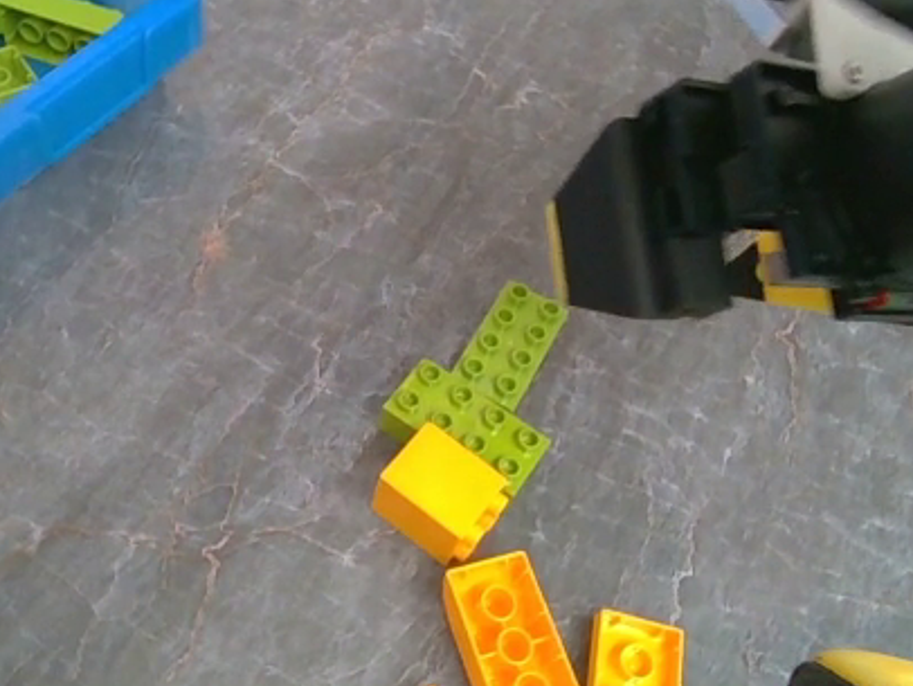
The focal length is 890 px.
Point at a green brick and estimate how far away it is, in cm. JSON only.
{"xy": [507, 349], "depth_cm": 39.5}
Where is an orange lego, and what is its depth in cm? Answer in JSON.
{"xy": [507, 639], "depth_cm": 32.0}
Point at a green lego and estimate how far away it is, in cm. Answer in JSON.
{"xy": [48, 23], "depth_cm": 45.4}
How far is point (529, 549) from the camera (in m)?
0.36
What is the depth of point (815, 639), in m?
0.35
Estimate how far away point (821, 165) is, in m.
0.23
